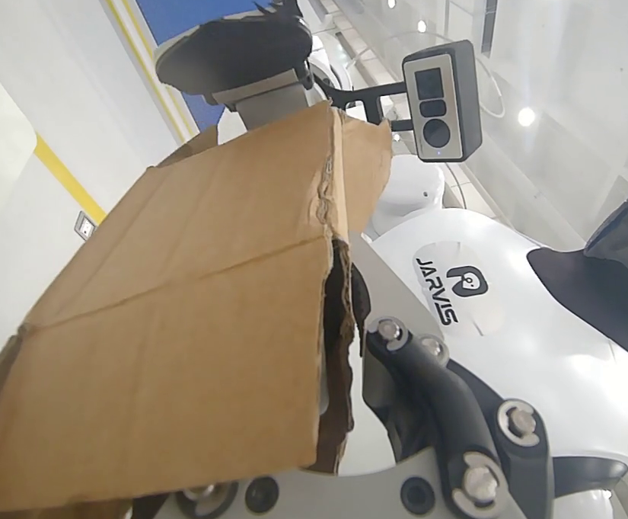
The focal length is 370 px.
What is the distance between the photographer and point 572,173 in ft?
15.24

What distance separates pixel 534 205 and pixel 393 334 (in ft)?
19.85

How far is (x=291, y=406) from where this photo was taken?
0.205 feet

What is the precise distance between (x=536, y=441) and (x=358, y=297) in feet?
0.18

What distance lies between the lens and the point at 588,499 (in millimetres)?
258

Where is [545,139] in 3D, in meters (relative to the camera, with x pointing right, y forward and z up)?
(3.346, 4.856, 1.733)

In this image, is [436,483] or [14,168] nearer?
[436,483]

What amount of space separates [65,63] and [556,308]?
90.01 inches

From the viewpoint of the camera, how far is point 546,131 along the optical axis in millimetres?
4815

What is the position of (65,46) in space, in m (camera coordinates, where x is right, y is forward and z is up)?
(-1.256, 1.798, 1.067)

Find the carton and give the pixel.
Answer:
(183, 317)

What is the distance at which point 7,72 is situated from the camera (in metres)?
1.38

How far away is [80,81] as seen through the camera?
187.1 cm

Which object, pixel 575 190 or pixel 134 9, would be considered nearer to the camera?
pixel 134 9

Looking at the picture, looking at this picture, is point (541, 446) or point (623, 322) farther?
point (623, 322)

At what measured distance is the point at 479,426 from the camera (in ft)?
0.21

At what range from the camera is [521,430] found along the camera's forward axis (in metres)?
0.07

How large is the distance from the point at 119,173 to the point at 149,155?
482mm
